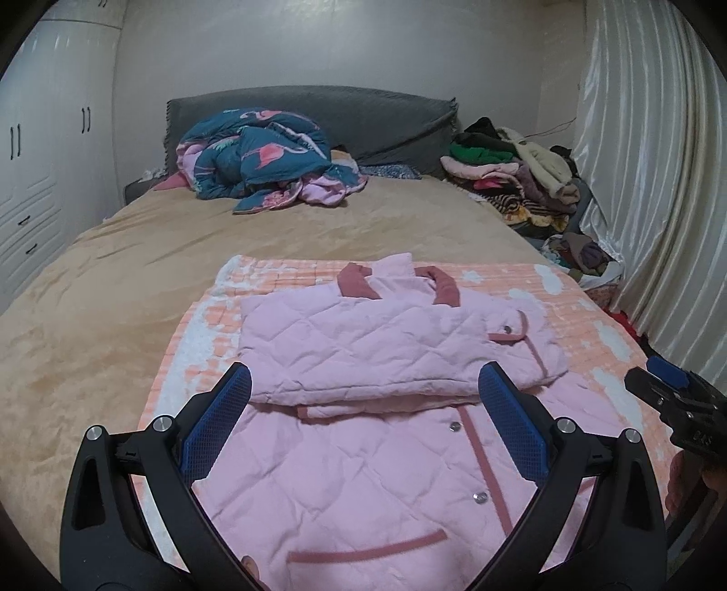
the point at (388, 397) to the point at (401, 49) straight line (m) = 2.32
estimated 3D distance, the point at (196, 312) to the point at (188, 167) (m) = 1.16
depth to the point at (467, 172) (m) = 1.57
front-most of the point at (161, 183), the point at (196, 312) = point at (196, 312)
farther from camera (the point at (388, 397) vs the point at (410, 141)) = point at (410, 141)
